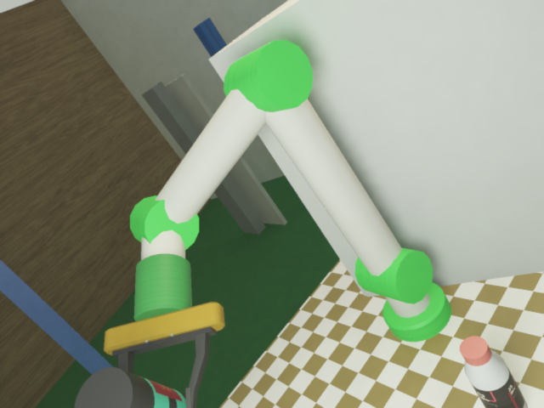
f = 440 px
Q1. which one closer to camera, point 458,258 or the bottle at 490,375?
A1. bottle at 490,375

Q2. Which is closest to the camera between point 292,280 and point 226,393?
A2. point 226,393

Q3. What is the direct line distance between point 227,66 and the bottle at 490,375? I need it in centimetres. Just the number.
A3. 51.5

Q4. What distance separates point 227,66 from the camera? I need it in centimetres. Just the number.
A4. 63.2

